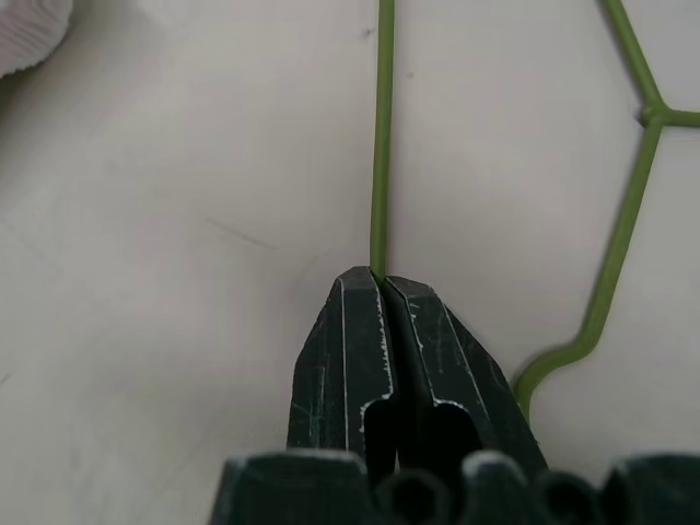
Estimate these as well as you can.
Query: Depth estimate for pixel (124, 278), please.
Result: The range from the camera to pixel (124, 278) is 0.109 m.
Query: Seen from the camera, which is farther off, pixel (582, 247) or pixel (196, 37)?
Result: When pixel (582, 247) and pixel (196, 37) are compared by camera distance, the farther is pixel (196, 37).
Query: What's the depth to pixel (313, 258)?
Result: Relative to the camera, pixel (313, 258) sits at a depth of 0.109 m.
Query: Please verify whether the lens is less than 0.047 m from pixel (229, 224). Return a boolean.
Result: False
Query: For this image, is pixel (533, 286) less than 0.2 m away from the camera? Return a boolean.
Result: True
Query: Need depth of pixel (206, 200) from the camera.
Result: The depth at pixel (206, 200) is 0.115 m.
